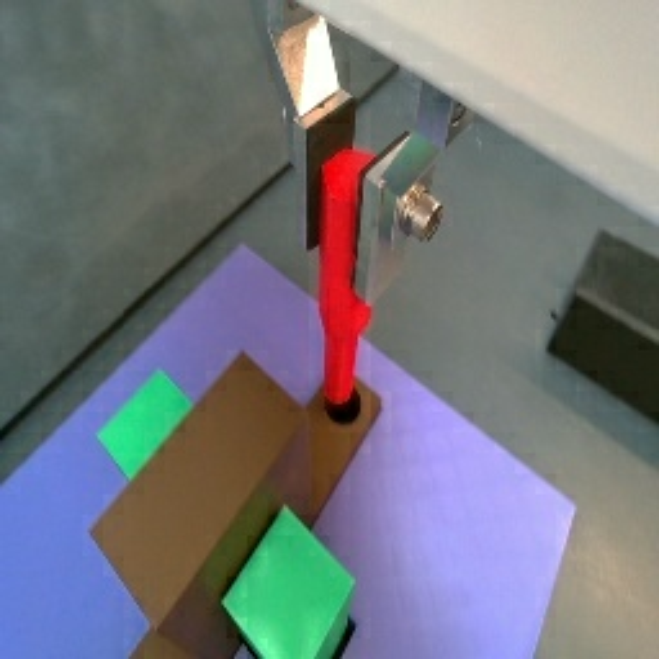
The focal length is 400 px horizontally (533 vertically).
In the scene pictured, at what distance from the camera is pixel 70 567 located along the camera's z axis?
0.180m

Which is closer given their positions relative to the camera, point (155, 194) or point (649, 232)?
point (155, 194)

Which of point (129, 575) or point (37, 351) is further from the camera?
point (37, 351)

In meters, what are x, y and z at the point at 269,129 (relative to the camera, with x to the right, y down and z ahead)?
(-0.052, -0.151, 0.399)

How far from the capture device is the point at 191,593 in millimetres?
109

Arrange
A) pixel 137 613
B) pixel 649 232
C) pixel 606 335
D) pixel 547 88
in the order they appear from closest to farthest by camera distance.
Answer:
pixel 547 88 < pixel 137 613 < pixel 606 335 < pixel 649 232

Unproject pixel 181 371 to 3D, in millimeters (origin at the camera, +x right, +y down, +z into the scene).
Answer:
(-81, 17, 232)

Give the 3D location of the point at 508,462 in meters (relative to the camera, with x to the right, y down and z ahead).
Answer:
(0.096, 0.050, 0.206)

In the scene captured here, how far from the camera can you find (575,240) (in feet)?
1.207

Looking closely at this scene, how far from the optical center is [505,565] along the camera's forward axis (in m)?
0.182

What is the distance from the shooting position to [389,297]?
333 mm

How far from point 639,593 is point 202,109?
16.08 inches

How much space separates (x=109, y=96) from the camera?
31.4 cm

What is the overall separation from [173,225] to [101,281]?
0.067 m

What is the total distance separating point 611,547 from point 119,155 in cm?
39.6

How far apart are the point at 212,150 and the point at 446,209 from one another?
224 mm

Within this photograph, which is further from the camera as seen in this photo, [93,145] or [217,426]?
[93,145]

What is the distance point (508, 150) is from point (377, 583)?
1.285 feet

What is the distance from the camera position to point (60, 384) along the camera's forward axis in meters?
0.293

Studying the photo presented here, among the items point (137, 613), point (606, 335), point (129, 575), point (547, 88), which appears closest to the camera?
point (547, 88)

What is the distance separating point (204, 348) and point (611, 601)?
0.836ft

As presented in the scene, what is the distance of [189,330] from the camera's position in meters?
0.246

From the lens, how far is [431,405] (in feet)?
0.727
